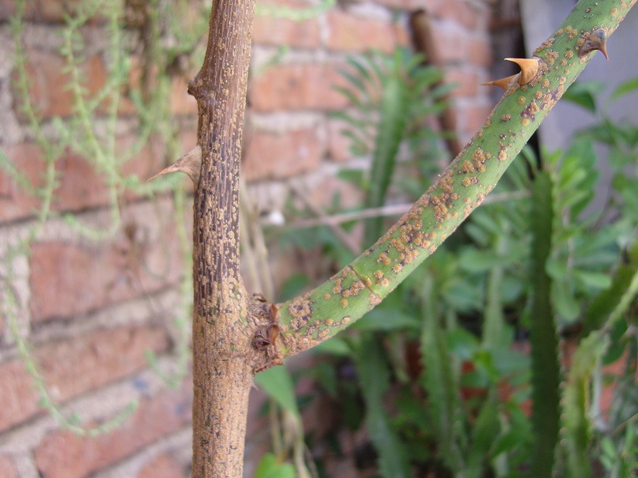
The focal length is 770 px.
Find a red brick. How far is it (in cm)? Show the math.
Location: (99, 272)
Opposite edges: (31, 290), (176, 252)
Apparent size = √((176 - 31)² + (290 - 252)²) = 150 px
Actual size ≈ 12.0 cm
Depth = focal length × actual size / apparent size = 770 × 12.0 / 150 = 61.6 cm
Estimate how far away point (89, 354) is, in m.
0.61
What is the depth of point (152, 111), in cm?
62.8
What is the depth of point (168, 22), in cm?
62.3
